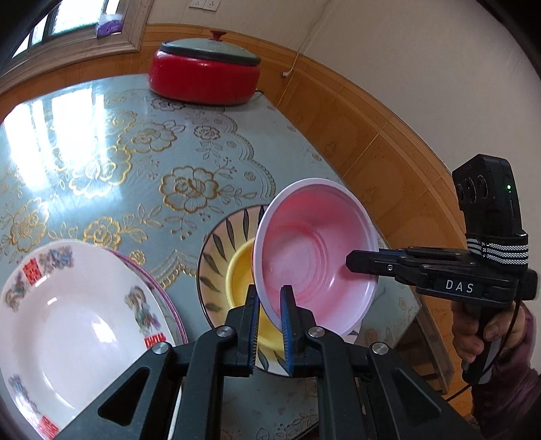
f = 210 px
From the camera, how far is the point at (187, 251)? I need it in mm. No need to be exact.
229 mm.
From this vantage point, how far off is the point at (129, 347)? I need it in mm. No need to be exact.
138 mm.
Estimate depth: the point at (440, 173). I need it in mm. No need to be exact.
713 mm.
